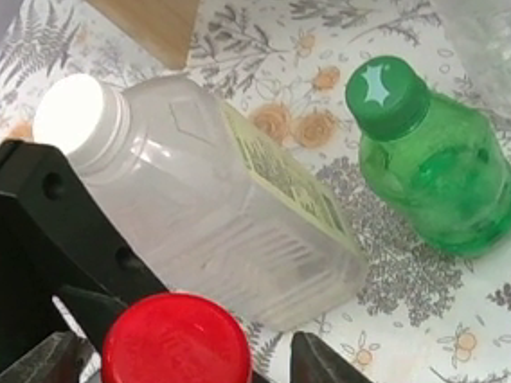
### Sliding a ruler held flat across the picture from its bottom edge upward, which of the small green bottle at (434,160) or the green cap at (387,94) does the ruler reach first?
the small green bottle

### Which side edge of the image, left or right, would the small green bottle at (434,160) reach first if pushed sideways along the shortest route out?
right

